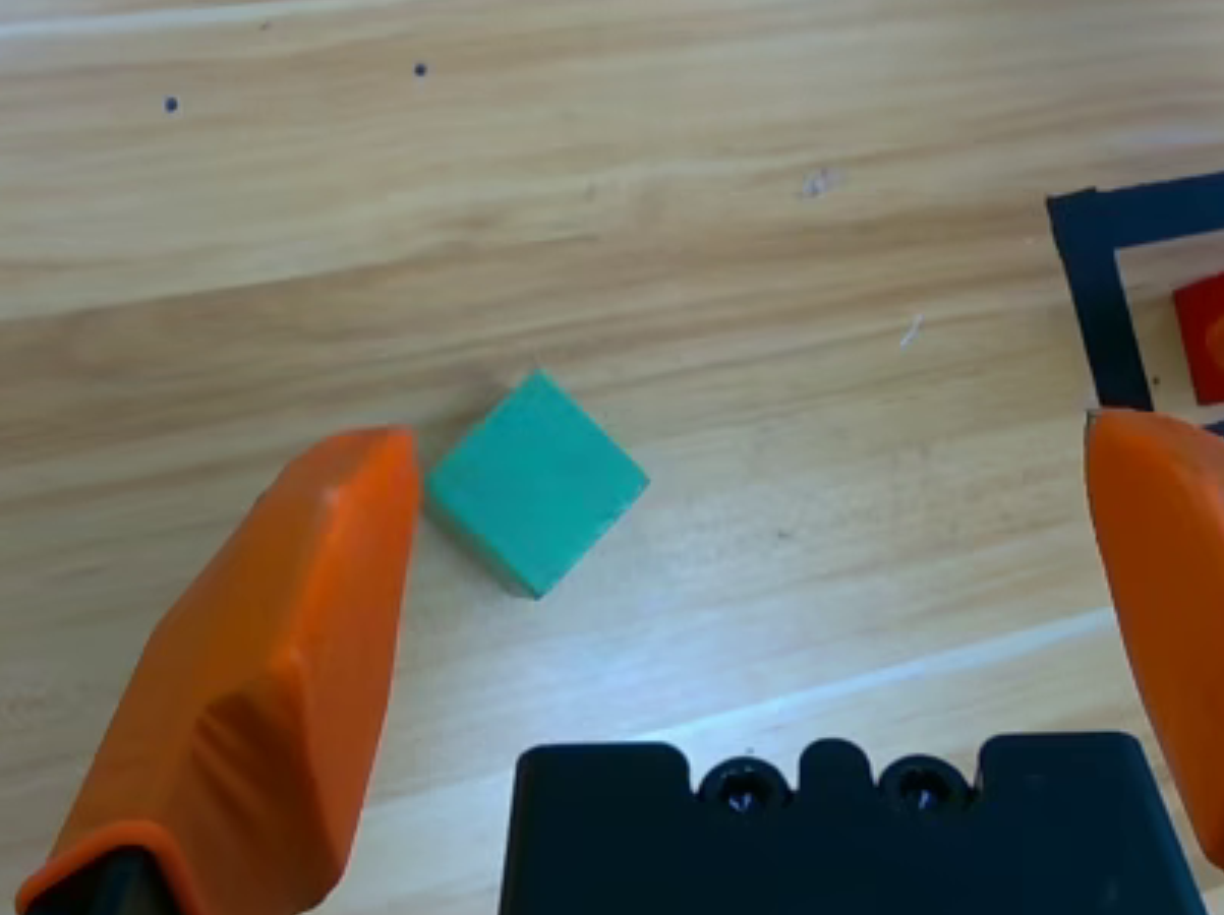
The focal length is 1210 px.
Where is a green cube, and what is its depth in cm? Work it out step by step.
Location: (532, 480)
Endpoints: (471, 547), (596, 422)
Size in the image = sqrt((596 - 471)**2 + (547 - 422)**2) = 177 px
True size ~ 4.2 cm
Distance = focal length * true size / size in the image = 1210 * 4.2 / 177 = 28.7 cm
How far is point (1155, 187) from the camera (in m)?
0.399
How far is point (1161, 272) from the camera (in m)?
0.395
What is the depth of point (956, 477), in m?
0.364
